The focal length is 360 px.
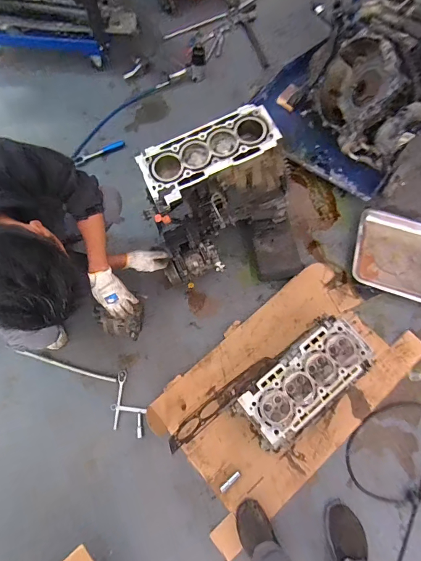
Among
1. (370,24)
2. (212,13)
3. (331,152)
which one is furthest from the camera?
(212,13)

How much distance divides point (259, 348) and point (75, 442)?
74.6 cm

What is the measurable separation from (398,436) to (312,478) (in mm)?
338

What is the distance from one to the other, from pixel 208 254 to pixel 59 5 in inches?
55.73

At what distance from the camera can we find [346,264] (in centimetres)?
148.3

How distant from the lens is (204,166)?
3.651 ft

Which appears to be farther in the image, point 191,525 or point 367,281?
point 367,281

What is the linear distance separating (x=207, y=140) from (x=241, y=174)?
189mm

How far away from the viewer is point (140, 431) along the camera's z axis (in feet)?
4.003

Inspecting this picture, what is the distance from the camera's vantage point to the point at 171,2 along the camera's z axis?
6.480 feet

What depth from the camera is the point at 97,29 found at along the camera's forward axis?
1.701m

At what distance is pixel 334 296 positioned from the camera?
1408 mm

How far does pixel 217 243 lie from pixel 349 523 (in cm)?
103.7

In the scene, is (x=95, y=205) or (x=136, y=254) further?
(x=136, y=254)

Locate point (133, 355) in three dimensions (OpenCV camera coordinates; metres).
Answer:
(-0.285, 0.276, 1.311)

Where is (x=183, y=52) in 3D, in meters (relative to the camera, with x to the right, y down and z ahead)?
(-0.140, -1.189, 1.853)

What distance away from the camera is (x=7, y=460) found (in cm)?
129.7

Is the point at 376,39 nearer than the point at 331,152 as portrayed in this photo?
Yes

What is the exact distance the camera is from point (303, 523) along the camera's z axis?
43.81 inches

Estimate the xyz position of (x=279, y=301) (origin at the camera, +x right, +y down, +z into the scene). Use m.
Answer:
(0.272, 0.084, 1.407)

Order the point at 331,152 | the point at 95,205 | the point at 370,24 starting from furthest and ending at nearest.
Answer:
the point at 331,152 → the point at 370,24 → the point at 95,205

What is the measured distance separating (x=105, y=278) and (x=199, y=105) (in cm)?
116.4

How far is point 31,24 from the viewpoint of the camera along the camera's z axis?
5.752ft
